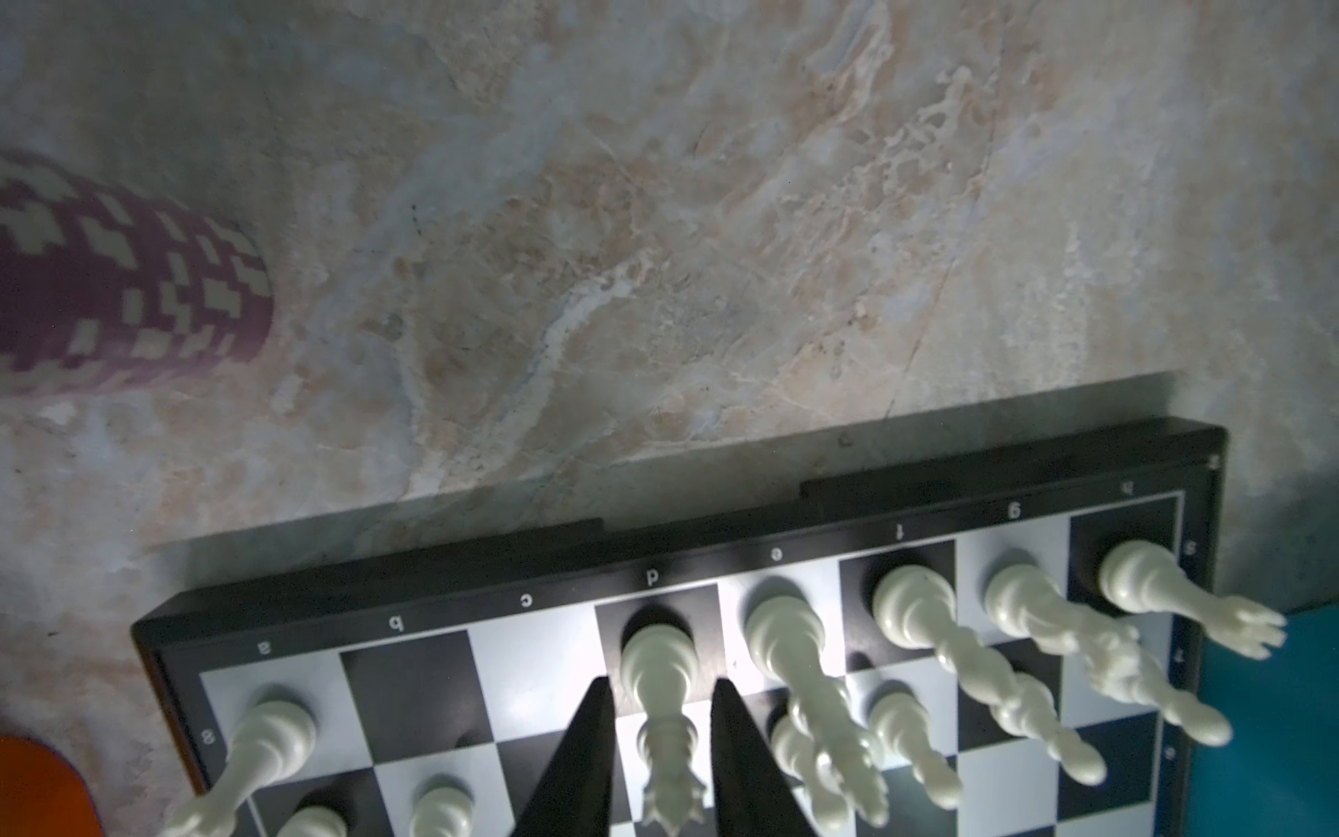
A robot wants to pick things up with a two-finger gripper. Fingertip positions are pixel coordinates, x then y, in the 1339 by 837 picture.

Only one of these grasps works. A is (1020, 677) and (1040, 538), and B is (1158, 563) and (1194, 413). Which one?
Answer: A

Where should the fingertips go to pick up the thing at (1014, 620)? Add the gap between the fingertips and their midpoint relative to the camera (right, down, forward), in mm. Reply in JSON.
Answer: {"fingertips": [[1015, 685], [1038, 529]], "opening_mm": 41, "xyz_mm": [93, 42, 119]}

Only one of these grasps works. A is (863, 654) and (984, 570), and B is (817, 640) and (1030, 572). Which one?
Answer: A

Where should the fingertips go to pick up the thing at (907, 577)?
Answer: [[872, 658], [971, 564]]

